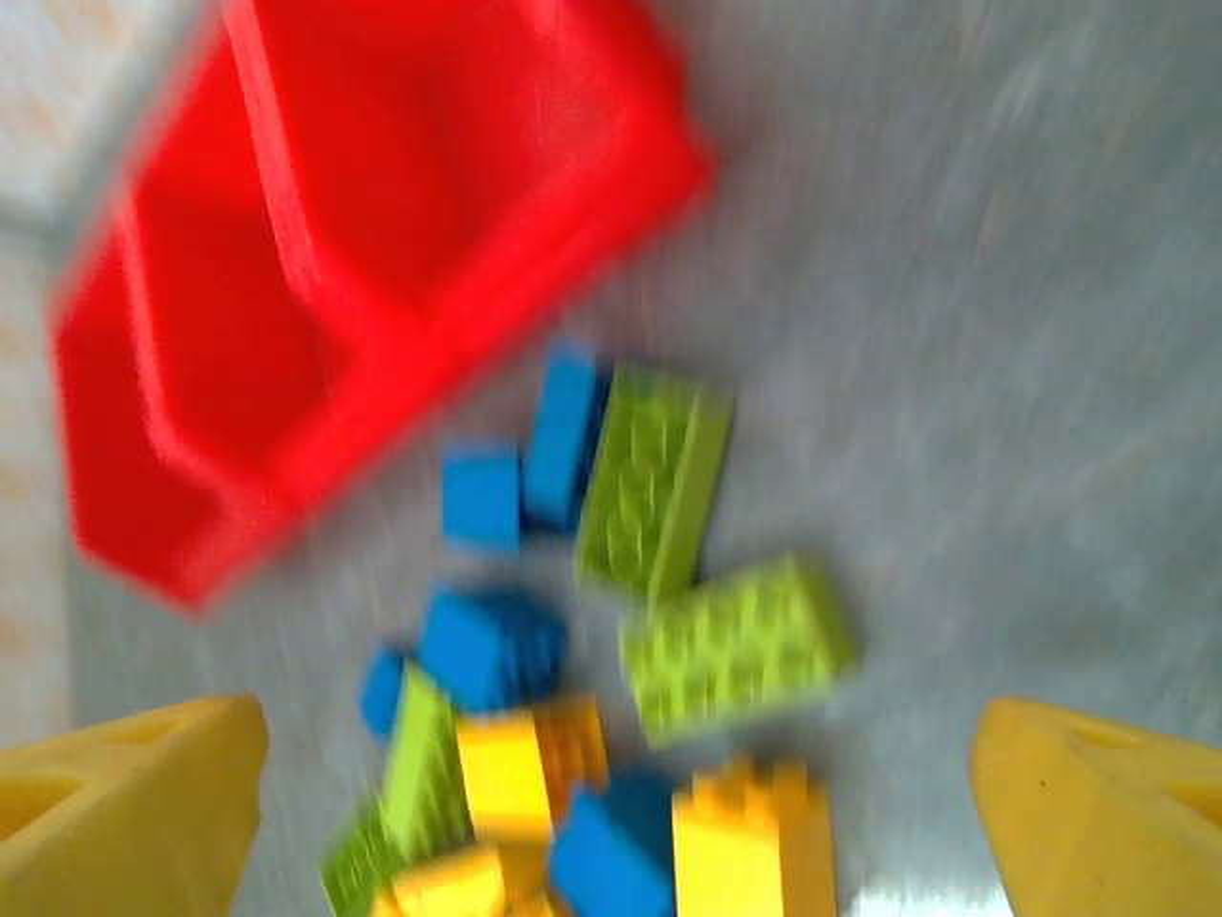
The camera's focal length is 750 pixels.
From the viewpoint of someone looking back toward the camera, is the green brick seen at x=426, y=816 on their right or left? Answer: right
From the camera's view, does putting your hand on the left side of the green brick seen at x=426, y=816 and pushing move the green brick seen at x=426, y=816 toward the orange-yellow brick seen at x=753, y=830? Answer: yes
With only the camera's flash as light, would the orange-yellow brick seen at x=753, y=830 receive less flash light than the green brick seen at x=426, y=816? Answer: no
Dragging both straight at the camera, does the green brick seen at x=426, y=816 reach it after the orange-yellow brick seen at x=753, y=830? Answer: yes
